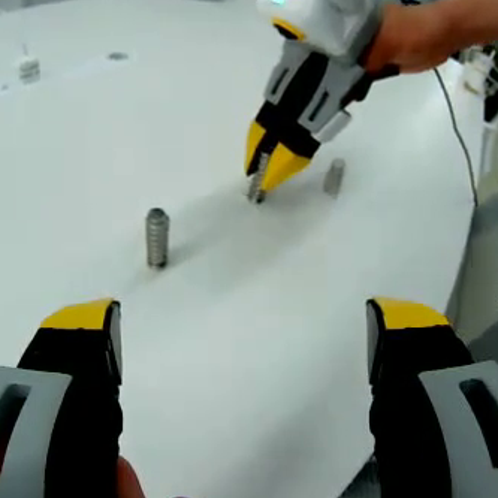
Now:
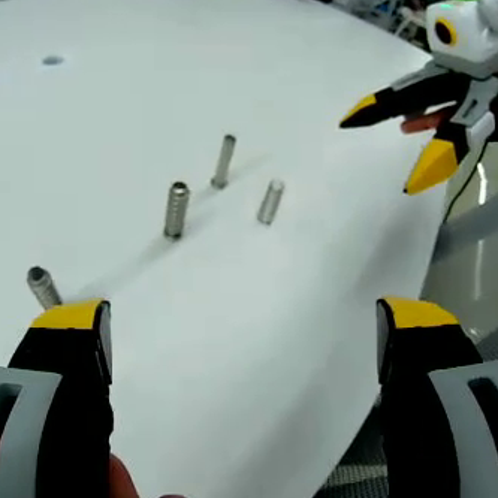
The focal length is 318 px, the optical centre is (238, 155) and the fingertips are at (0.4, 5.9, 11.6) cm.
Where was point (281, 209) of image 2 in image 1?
[343, 185]
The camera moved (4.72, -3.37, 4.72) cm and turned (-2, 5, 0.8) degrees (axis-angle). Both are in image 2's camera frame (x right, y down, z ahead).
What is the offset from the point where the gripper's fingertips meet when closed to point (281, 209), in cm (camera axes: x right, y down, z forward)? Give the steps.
Match in image 1: (343, 185)
Lens distortion: small
Without the rotation = (343, 185) rotated by (2, -5, -0.8) degrees = (313, 172)
Shift in y = 172 - 209 = -37 px
Pixels from centre = 172 - 155 = 17 px
Depth = (focal length × move down - pixels from centre × move ahead) / shift = (318 × (-3.37) - 17 × 4.72) / (-37) = (-1071.66 - 80.24) / (-37) = -1151.9 / (-37) = 31.1 cm
Right of the camera ≈ 4.3 cm
Down from the camera ≈ 5.4 cm
Offset = (right, down, depth) - fingertips = (4.3, 5.4, 31.1) - (0.4, 5.9, 11.6) = (3.9, -0.5, 19.5) cm
Is that point where the fingertips would close? no
